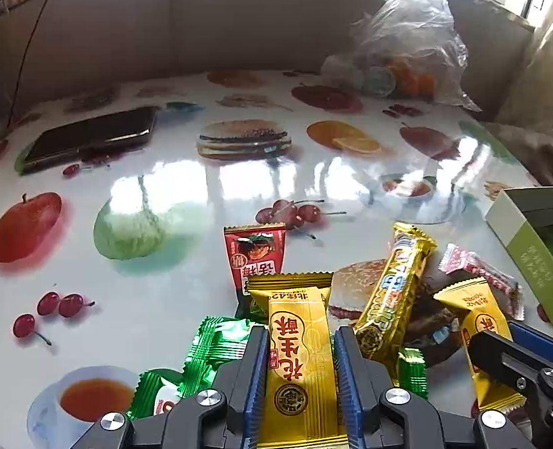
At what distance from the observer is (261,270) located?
0.599ft

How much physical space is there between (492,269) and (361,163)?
0.16m

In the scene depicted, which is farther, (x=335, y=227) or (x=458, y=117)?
(x=458, y=117)

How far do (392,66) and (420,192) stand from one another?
0.24 meters

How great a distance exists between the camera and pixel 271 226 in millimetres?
201

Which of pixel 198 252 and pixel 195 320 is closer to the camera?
pixel 195 320

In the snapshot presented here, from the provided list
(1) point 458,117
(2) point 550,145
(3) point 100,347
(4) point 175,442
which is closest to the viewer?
(4) point 175,442

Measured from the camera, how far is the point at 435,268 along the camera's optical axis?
0.686 feet

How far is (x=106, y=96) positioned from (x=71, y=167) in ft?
0.59

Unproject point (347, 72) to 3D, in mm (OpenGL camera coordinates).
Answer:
(97, 222, -416)

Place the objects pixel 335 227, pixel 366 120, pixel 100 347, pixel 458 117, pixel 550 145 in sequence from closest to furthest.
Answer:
pixel 100 347
pixel 335 227
pixel 366 120
pixel 458 117
pixel 550 145

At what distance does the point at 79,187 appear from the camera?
0.25 meters

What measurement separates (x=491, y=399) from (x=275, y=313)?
116mm

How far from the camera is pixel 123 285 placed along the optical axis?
7.35 inches

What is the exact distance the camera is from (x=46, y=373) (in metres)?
0.14

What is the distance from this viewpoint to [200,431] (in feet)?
0.21

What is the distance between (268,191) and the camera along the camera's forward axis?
0.840 ft

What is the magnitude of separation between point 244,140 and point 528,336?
0.939ft

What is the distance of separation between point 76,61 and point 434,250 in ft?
1.84

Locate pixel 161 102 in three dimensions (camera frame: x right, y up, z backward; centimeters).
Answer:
(-14.9, 15.9, -37.2)

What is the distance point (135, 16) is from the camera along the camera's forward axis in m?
0.39

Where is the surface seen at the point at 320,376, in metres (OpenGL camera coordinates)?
(0.015, -0.053, -0.103)
